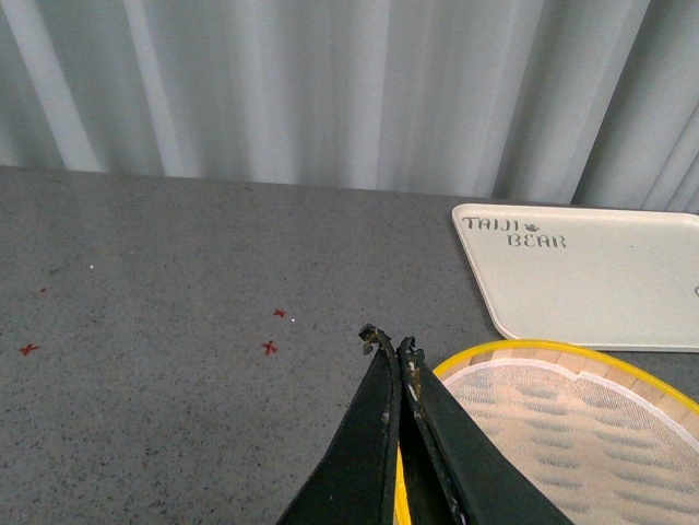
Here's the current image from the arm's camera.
the spot at (328, 427) distance from lens = 32.7 cm
the spot at (85, 491) distance from lens = 27.8 cm
the tray located at (590, 273) distance from lens = 51.6 cm
